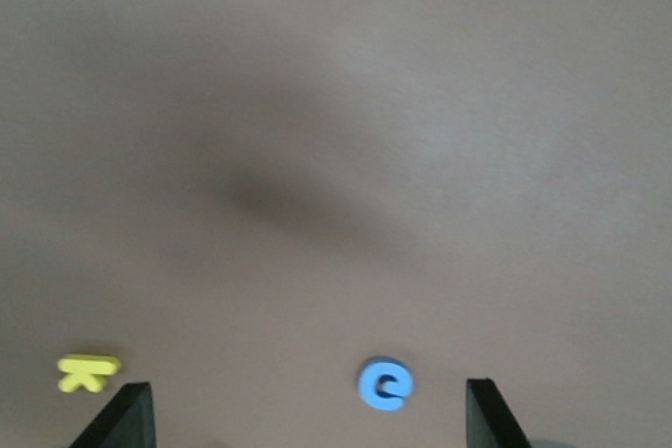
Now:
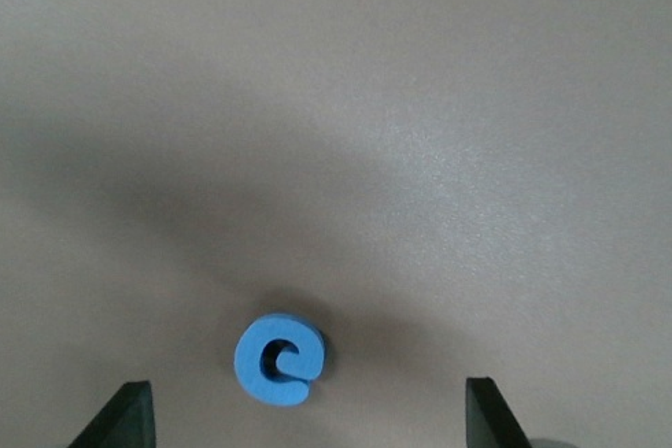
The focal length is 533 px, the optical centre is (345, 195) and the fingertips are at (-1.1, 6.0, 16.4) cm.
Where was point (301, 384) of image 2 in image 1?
[399, 398]
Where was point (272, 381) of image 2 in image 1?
[381, 397]
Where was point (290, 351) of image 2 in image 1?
[391, 380]
